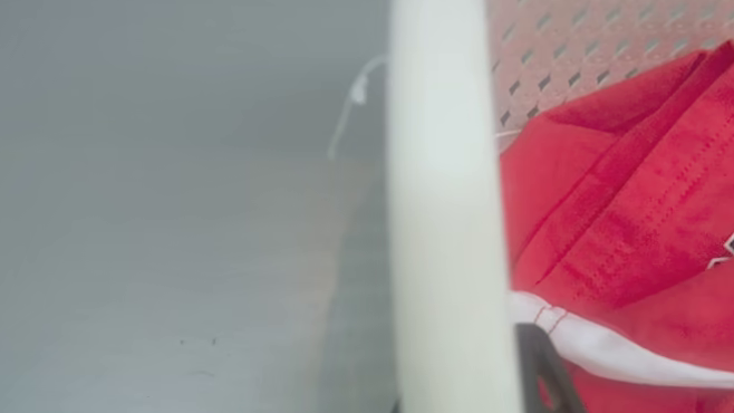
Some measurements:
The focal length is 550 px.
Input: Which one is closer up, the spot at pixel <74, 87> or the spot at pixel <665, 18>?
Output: spot at pixel <665, 18>
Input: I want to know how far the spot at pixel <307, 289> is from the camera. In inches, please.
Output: 8.5
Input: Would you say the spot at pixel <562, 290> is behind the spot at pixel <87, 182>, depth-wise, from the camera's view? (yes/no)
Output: No.
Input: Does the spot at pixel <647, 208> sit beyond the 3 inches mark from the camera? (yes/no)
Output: Yes.
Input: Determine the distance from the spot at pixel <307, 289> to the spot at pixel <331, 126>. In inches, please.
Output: 2.6
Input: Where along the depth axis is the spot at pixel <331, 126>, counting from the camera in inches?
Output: 9.2
